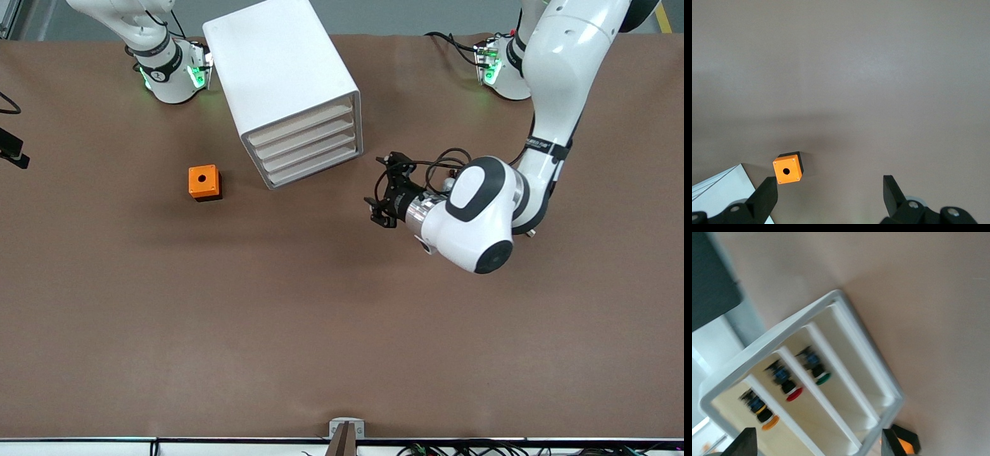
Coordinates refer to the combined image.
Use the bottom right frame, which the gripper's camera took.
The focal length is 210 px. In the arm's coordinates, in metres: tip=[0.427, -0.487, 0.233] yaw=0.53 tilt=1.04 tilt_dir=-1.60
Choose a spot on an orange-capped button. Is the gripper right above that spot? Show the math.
Orange-capped button: at (763, 415)
Spot straight below the gripper: (947, 296)
Error right in the picture ≈ -0.157 m
Error up in the picture ≈ -0.193 m
Picture right, in the arm's axes = (cos(yaw), sin(yaw)) = (cos(0.53), sin(0.53)) = (0.863, 0.506)
Picture up, in the arm's axes = (-sin(yaw), cos(yaw)) = (-0.506, 0.863)
Move = error right · picture right + error up · picture up = -0.157 · (0.863, 0.506) + (-0.193) · (-0.506, 0.863) = (-0.038, -0.246) m
Target = tip + move = (0.427, -0.487) + (-0.038, -0.246) = (0.389, -0.733) m
Distance to move = √((-0.038)² + (-0.246)²) = 0.249 m
Lined up (within 0.02 m)? 0.249 ≥ 0.02, so no
